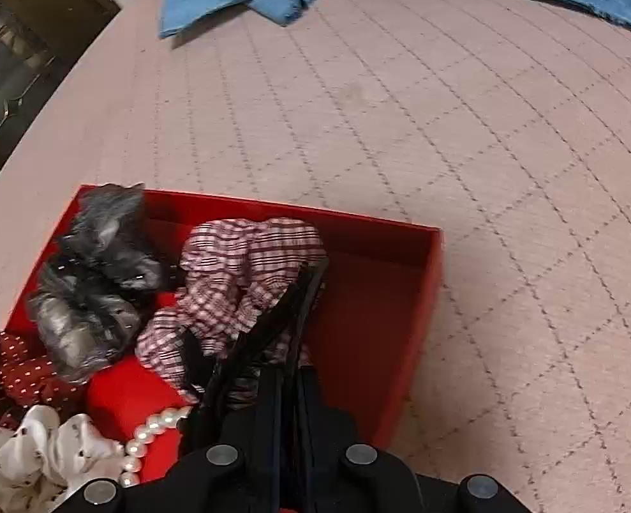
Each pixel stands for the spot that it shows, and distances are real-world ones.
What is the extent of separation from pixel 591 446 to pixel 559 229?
0.095 meters

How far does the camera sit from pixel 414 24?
0.852 ft

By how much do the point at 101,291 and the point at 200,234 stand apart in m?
0.060

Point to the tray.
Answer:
[415,293]

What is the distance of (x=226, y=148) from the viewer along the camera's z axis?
25.4 centimetres

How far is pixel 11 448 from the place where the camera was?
0.128 meters

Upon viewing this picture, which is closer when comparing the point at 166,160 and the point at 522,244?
the point at 522,244

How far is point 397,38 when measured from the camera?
257mm

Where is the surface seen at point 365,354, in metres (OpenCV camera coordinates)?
(0.021, 0.040, 0.157)

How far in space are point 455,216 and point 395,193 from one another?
1.33 inches

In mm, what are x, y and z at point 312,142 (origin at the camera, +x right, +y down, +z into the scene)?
(-1, -69, 229)

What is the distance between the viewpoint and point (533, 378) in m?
0.132

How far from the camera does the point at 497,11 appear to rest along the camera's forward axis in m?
0.239

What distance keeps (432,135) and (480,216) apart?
0.058 meters

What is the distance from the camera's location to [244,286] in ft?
0.530

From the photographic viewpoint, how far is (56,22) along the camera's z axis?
0.710 m

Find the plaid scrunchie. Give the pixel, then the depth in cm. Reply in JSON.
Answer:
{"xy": [235, 280], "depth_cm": 16.1}

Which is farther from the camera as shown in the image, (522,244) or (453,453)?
(522,244)

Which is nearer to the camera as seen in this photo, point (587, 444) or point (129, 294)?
point (587, 444)
